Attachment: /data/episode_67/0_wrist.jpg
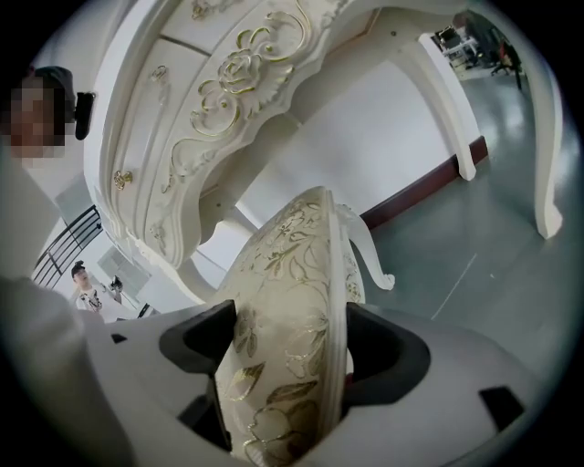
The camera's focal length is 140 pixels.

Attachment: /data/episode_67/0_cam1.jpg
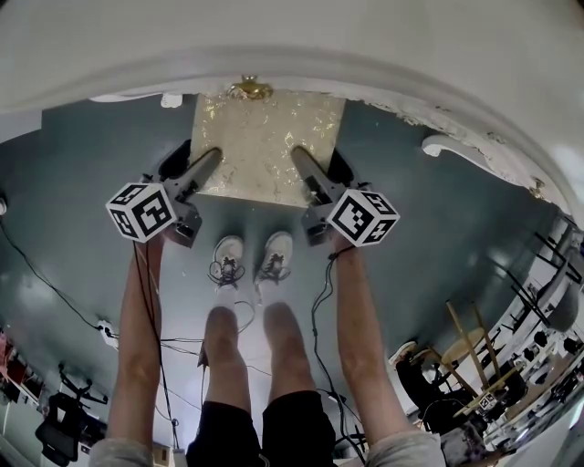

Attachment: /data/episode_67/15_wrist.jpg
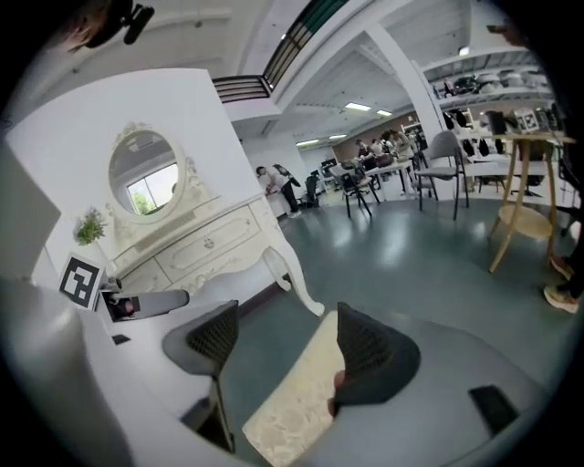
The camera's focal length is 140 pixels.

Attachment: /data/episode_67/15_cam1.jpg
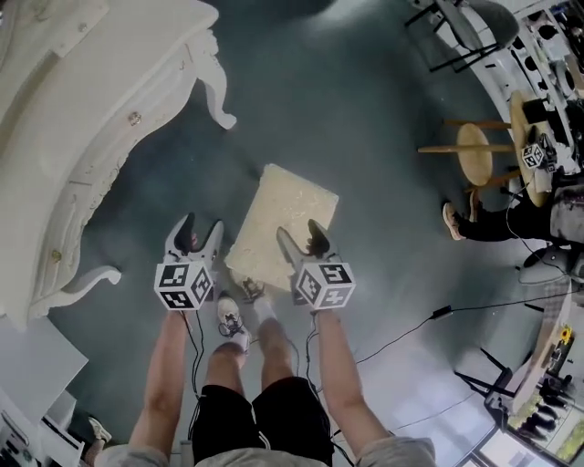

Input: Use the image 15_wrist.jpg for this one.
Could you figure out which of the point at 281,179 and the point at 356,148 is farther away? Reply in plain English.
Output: My answer is the point at 356,148.
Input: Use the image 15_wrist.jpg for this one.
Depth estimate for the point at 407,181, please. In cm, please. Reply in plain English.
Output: I'd estimate 173.3 centimeters.
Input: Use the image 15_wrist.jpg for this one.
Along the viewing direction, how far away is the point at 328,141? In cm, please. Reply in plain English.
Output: Around 496.5 centimeters.
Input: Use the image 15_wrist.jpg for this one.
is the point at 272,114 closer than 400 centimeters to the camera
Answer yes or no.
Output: yes
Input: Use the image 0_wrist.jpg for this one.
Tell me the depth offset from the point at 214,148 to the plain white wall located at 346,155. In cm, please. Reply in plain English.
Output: Roughly 33.7 centimeters.
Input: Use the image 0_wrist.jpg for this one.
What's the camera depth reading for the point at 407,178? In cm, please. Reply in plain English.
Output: The depth is 42.0 centimeters.
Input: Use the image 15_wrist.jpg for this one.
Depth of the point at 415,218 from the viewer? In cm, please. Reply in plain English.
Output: Somewhere near 111.0 centimeters.
